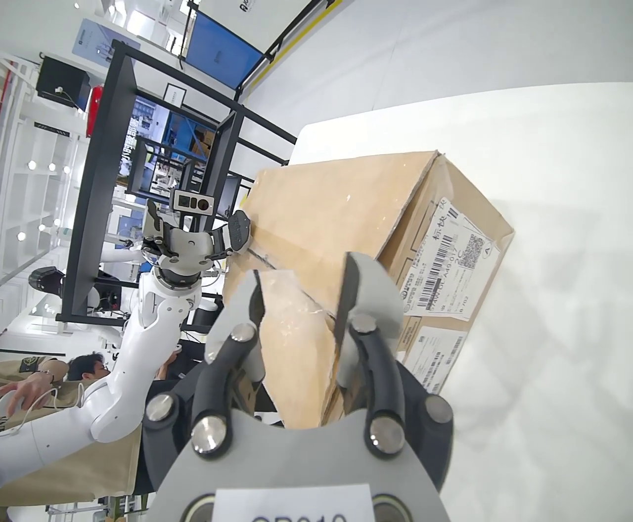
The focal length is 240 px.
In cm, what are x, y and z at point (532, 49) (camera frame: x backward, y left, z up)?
(-71.8, -77.3, 72.3)

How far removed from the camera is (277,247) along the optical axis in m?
0.27

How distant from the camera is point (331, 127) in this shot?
0.56 m

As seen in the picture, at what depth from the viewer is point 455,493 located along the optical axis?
0.739 ft

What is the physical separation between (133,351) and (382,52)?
1814 millimetres

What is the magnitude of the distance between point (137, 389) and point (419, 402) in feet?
1.95

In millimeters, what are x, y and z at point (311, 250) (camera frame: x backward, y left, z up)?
(-214, -1, 5)

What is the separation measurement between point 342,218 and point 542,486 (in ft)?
0.92

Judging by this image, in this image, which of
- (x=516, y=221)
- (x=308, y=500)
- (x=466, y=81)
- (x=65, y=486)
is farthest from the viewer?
(x=466, y=81)

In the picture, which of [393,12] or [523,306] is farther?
[393,12]

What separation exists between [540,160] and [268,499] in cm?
33.1

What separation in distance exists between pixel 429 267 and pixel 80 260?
0.86m

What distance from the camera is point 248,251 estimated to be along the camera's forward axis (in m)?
0.34

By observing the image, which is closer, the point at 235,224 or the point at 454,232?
the point at 454,232

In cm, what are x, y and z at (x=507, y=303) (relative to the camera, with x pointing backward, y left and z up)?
(-22.6, -19.4, -4.5)

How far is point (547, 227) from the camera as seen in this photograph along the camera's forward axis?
21.0 centimetres

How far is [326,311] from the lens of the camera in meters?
0.18

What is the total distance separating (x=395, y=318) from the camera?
0.292ft

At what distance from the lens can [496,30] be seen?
2.716ft

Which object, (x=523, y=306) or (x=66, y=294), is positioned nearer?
(x=523, y=306)

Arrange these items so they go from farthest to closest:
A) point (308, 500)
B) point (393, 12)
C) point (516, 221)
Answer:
1. point (393, 12)
2. point (516, 221)
3. point (308, 500)

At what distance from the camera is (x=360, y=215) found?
0.18 metres

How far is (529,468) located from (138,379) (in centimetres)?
60.3
